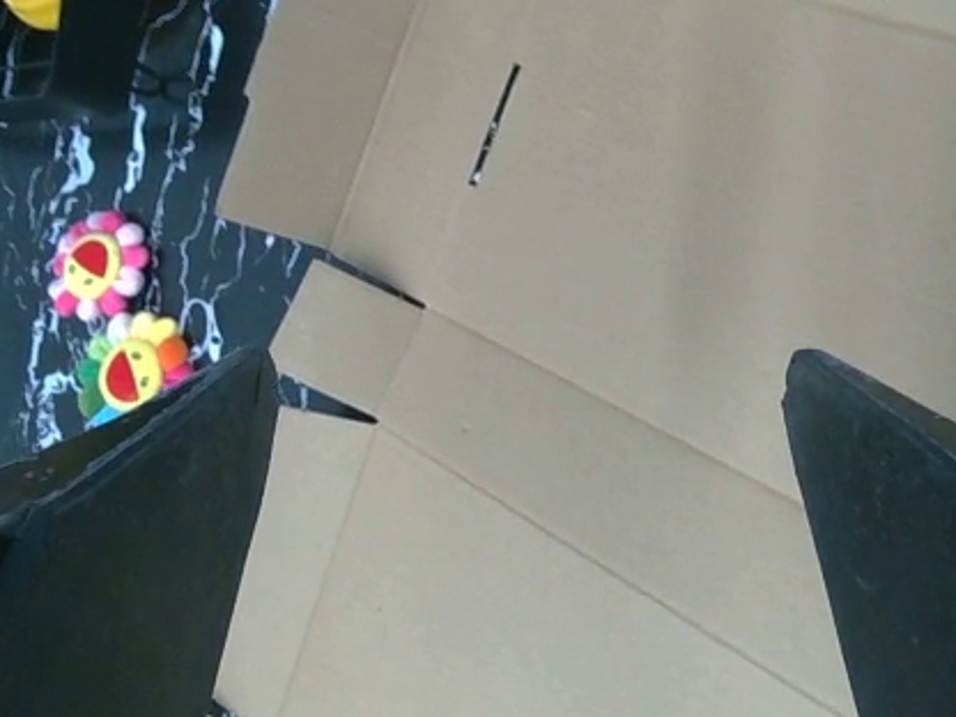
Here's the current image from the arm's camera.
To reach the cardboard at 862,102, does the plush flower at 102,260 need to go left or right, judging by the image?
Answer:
right
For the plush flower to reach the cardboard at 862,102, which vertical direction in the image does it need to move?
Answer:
up
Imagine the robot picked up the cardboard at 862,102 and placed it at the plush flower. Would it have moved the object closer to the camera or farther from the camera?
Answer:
farther
